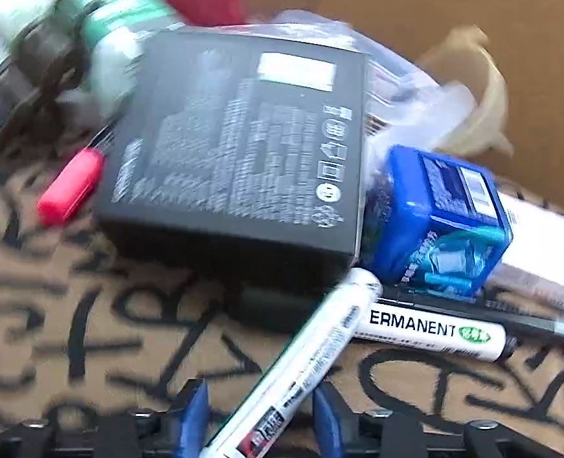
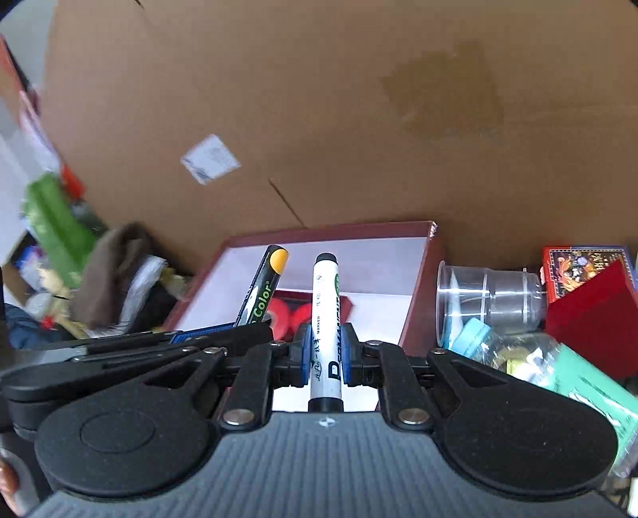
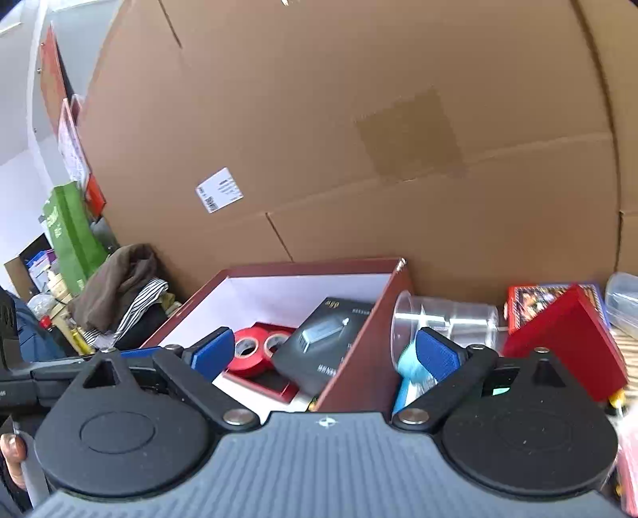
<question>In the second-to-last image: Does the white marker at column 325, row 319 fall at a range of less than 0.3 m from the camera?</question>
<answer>yes</answer>
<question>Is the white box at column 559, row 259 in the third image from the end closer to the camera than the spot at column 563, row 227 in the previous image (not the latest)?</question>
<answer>no</answer>
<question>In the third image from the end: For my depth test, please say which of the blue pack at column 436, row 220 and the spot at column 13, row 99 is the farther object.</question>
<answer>spot at column 13, row 99</answer>
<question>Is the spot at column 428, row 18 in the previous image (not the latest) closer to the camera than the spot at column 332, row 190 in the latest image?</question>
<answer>yes</answer>
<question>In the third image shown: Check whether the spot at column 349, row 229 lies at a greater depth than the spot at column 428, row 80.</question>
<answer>yes</answer>
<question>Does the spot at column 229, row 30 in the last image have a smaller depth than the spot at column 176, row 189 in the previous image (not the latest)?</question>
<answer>yes</answer>
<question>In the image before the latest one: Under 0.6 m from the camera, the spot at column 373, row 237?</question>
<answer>yes</answer>
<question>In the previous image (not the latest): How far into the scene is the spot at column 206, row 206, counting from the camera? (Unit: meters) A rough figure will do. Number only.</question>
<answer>0.36</answer>
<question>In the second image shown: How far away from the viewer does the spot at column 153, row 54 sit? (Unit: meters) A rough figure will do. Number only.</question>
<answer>0.19</answer>
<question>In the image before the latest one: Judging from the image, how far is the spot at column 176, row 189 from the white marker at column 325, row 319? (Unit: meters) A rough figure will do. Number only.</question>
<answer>0.32</answer>
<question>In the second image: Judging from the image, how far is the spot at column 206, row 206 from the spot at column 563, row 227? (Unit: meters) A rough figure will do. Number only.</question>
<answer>0.39</answer>
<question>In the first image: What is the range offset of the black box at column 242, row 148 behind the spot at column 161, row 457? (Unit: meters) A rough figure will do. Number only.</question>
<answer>0.10</answer>
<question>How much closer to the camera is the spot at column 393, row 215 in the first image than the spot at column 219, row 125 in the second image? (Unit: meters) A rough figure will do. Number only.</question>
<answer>0.04</answer>
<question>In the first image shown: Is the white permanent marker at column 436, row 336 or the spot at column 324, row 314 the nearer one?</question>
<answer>spot at column 324, row 314</answer>
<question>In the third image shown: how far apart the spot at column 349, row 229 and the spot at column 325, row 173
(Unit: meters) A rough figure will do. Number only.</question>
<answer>0.06</answer>
